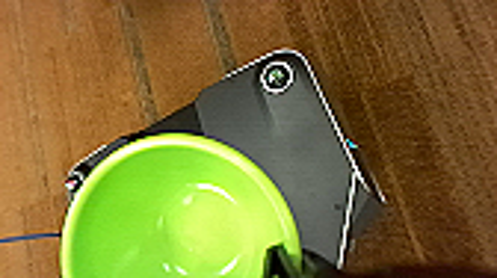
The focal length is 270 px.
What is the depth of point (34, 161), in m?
1.128
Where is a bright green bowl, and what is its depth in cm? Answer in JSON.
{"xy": [178, 214], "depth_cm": 16.4}
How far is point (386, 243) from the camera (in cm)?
62.0
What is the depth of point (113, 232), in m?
0.150
